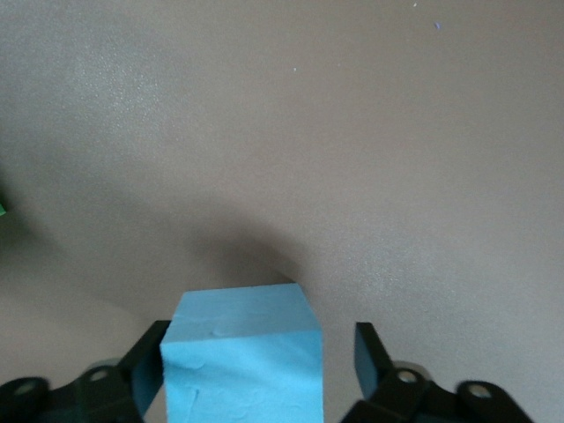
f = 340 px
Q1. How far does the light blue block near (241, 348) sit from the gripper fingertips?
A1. 4.0 cm.

